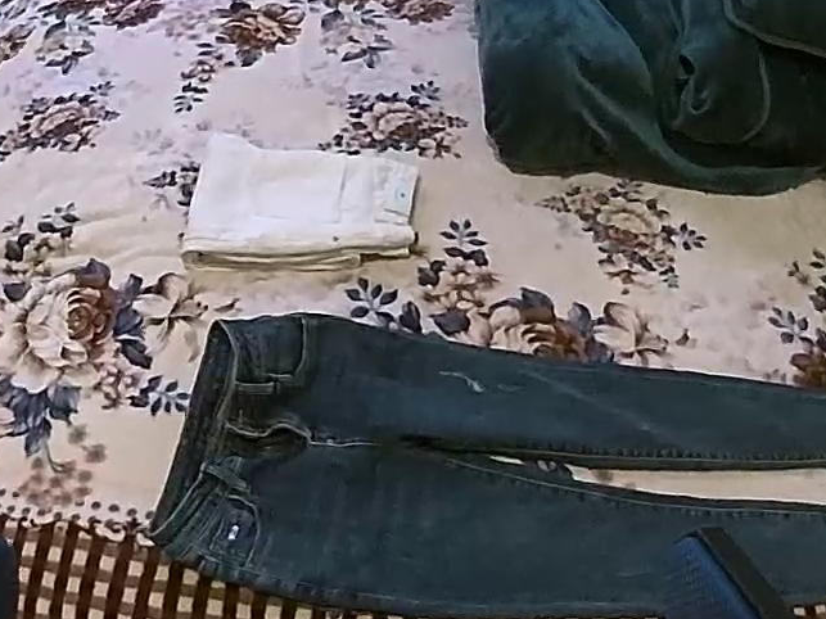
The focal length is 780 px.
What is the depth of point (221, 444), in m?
0.71
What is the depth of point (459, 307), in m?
0.87
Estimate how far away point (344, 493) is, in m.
0.67
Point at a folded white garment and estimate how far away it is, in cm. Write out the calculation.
Position in the image: (301, 208)
Edge pixels: (191, 195), (412, 225)
Span in pixels = √((412 - 191)² + (225 - 195)²) = 223 px
True span ≈ 28.6 cm
Distance from the camera = focal length × true span / span in pixels = 780 × 28.6 / 223 = 100.0 cm
